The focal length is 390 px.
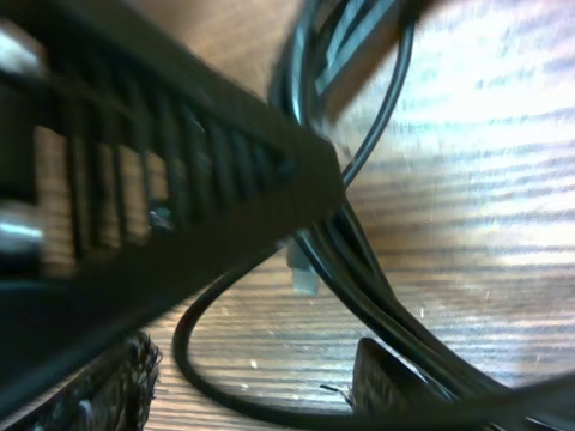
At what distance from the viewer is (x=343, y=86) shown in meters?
0.135

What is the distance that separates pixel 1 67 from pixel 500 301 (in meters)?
0.139

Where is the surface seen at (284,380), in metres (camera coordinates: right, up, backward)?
(-0.001, -0.062, -0.146)

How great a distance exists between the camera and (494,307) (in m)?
0.128

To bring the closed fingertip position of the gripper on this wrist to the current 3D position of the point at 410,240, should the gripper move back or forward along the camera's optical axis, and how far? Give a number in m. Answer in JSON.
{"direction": "forward", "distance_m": 0.038}

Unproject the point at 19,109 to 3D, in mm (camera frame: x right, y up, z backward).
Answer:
(-32, 13, -44)

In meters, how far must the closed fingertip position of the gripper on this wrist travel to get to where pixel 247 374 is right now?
0.062

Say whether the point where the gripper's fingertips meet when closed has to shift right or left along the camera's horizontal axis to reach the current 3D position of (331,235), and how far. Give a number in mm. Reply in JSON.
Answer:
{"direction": "right", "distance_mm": 19}

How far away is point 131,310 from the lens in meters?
0.046

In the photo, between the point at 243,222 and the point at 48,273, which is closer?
the point at 48,273

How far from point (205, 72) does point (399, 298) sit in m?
0.101

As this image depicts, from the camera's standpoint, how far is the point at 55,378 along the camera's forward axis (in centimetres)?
3.8

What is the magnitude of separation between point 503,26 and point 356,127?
0.170 ft

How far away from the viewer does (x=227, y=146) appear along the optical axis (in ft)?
0.221

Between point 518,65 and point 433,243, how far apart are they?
0.196ft

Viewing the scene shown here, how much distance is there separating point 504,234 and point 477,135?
0.032 metres

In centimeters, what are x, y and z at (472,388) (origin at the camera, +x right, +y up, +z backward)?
(5.4, -5.1, -11.8)

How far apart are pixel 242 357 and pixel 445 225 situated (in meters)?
0.088

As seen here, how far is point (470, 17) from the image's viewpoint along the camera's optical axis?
0.407 ft

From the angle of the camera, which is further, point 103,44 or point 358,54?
point 358,54

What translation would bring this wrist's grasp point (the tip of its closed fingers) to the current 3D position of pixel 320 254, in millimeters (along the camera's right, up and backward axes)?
(16, 24, -13)

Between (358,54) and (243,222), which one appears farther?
(358,54)

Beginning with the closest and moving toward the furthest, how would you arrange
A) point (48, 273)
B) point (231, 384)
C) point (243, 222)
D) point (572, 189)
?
point (48, 273)
point (243, 222)
point (572, 189)
point (231, 384)

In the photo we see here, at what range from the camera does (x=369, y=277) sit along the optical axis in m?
0.111

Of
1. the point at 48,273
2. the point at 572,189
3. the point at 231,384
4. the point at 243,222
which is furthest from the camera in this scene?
the point at 231,384

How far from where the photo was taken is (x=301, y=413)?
5.73 inches

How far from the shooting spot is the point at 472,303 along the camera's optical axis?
129 millimetres
